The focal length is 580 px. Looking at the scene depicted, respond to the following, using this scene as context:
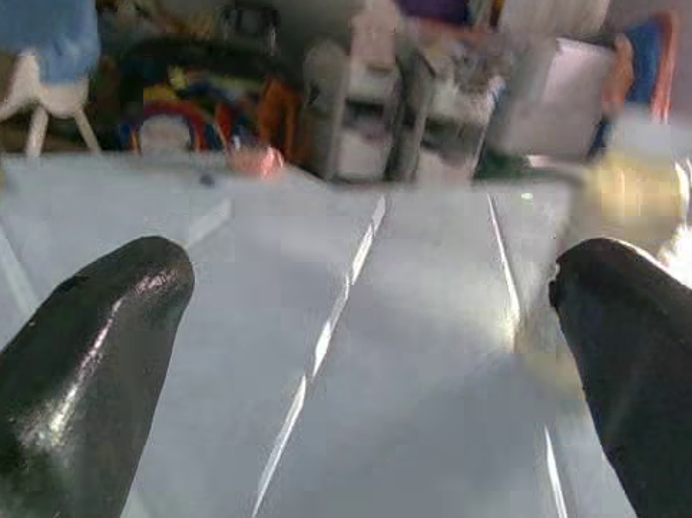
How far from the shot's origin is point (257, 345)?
0.265m

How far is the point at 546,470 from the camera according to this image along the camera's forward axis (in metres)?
0.230

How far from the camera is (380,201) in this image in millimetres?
525

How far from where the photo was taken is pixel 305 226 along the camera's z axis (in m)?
0.421

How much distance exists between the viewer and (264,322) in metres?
0.285

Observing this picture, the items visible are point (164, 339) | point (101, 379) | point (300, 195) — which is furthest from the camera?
point (300, 195)

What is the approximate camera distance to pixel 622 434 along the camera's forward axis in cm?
8.5

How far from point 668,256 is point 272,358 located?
180mm

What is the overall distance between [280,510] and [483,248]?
0.324 meters

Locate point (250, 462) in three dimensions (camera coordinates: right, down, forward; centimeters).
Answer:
(-3.3, 6.9, 20.0)

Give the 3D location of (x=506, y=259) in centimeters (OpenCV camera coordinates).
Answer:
(12.4, 0.0, 45.5)

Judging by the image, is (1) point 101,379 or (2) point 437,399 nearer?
(1) point 101,379

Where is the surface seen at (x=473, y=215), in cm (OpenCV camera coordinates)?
(12.1, -4.2, 55.4)

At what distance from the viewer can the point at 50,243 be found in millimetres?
307

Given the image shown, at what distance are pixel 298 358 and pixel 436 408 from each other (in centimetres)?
6.4

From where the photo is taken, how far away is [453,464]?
0.731 feet

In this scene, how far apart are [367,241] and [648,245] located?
19.9cm

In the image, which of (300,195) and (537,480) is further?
(300,195)

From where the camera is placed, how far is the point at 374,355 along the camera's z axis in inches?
11.06

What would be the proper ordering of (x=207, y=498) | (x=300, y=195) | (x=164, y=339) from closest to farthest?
(x=164, y=339)
(x=207, y=498)
(x=300, y=195)

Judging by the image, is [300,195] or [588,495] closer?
[588,495]

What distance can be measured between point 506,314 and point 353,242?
0.384ft

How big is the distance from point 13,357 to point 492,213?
545 mm
